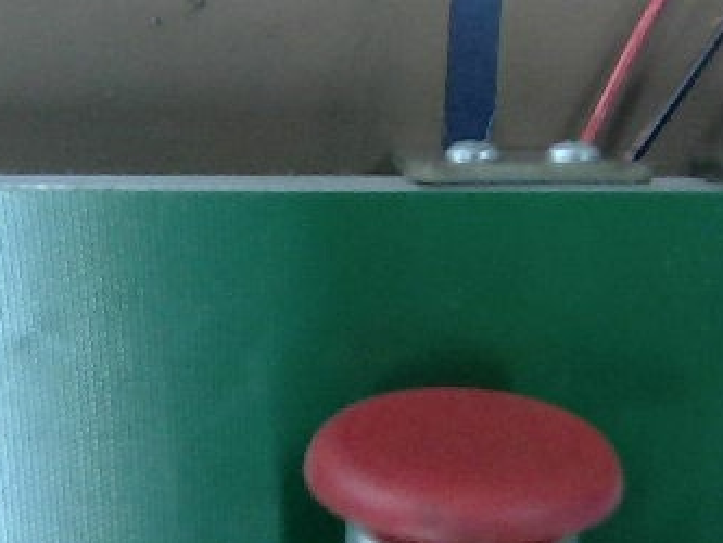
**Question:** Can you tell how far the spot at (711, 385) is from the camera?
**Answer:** 5.7 inches

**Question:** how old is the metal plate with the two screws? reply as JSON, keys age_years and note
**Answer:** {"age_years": null, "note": "can't tell age from a photo"}

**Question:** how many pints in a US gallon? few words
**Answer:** 8 pints

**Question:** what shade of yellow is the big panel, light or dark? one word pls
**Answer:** Green

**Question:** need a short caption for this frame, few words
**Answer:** Red mushroom-shaped knob against green panel

